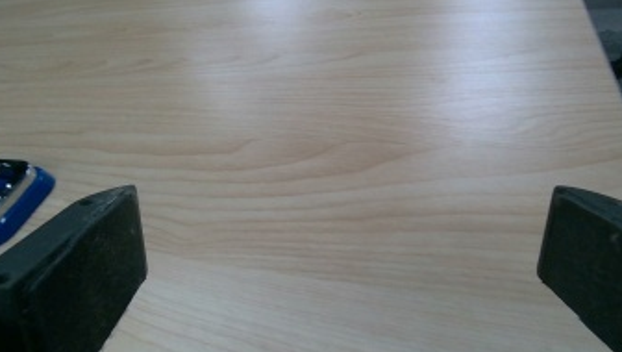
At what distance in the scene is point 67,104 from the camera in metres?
0.318

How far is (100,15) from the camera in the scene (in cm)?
45.0

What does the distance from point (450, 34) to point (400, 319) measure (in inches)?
8.51

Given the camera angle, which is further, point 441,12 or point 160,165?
point 441,12

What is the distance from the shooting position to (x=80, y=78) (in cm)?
34.7

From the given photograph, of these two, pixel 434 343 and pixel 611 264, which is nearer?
pixel 611 264

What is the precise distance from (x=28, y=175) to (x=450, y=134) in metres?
0.244

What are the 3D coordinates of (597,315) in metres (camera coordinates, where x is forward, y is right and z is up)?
(0.076, 0.054, -0.027)

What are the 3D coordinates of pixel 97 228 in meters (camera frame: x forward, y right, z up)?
(0.073, -0.039, -0.010)

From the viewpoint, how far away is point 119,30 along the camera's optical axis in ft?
1.338

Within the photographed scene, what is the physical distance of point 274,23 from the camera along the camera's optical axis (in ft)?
1.159

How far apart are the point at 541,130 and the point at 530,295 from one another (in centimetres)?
9.6

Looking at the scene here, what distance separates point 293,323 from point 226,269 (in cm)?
4.2

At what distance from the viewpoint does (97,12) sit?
1.516ft

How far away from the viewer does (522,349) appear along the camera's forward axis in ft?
0.457

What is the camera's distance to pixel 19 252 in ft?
0.204

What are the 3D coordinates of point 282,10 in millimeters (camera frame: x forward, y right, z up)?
(369, -26, 152)

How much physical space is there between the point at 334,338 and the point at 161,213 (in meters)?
0.115

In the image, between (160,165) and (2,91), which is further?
(2,91)

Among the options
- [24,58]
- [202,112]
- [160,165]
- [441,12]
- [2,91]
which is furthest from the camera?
[24,58]

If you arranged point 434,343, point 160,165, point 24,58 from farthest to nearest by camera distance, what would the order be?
point 24,58 → point 160,165 → point 434,343

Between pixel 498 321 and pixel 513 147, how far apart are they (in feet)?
0.310

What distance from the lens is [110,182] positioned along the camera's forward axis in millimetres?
241
